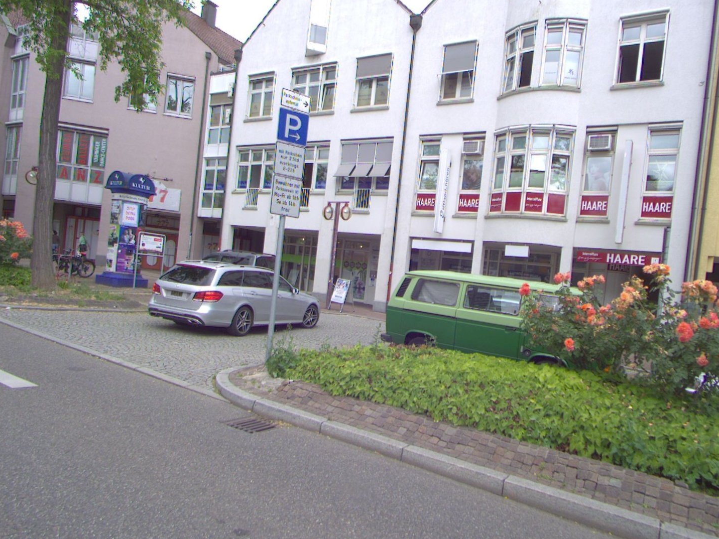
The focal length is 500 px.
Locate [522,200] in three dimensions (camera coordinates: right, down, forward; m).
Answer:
(5.62, -2.26, 16.71)

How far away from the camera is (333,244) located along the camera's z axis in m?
21.8

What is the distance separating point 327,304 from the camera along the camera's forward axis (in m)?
18.9

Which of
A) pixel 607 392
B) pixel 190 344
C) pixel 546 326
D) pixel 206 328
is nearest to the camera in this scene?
pixel 607 392

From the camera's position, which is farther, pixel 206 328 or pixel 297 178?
pixel 206 328

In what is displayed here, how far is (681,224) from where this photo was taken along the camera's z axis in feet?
46.9

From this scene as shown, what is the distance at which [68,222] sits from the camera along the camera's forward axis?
103 ft

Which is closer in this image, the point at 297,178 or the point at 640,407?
the point at 640,407

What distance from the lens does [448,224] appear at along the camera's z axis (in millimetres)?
18674

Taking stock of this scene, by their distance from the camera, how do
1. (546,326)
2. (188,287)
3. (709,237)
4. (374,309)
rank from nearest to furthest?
(546,326) < (188,287) < (709,237) < (374,309)

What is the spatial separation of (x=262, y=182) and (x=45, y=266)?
1266 centimetres

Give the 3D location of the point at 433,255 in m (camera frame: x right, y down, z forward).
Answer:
(3.30, -0.60, 21.72)

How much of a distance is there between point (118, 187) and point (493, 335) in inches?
620

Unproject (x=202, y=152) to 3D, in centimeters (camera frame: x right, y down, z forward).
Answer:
(-878, -629, 2876)

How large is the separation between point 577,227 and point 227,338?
11.7m

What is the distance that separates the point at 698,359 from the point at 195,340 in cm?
838

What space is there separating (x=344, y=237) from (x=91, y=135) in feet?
50.8

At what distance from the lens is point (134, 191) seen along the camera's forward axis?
62.9ft

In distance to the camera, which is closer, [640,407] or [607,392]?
[640,407]

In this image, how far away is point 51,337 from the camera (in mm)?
8378

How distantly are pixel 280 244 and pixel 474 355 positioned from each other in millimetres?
17381

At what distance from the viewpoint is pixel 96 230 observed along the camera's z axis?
3079 centimetres

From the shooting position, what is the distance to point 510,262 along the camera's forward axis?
19885 mm
